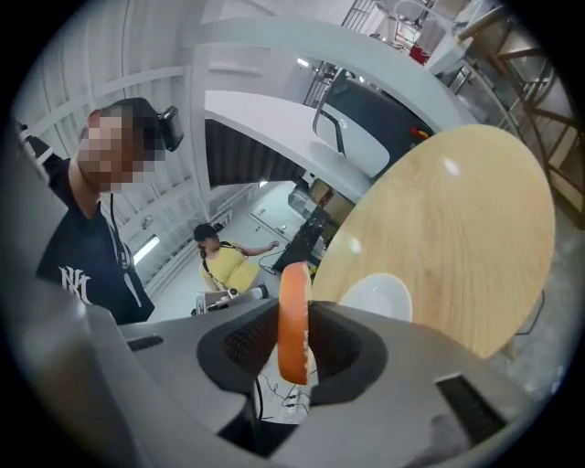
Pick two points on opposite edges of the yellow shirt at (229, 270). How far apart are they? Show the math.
Actual size ≈ 25.3 cm
Opposite edges: (221, 282), (242, 254)
Size in pixels = √((242 - 221)² + (282 - 254)²) = 35 px
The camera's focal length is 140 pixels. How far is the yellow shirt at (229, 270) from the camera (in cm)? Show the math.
Depth = focal length · actual size / size in pixels = 140 · 25.3 / 35 = 101.2 cm
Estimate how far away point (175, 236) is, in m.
2.05
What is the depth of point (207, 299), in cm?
23.2
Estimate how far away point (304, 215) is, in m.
2.25
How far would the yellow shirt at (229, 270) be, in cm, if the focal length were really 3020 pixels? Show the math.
Depth = focal length · actual size / size in pixels = 3020 · 25.3 / 35 = 2183.0 cm
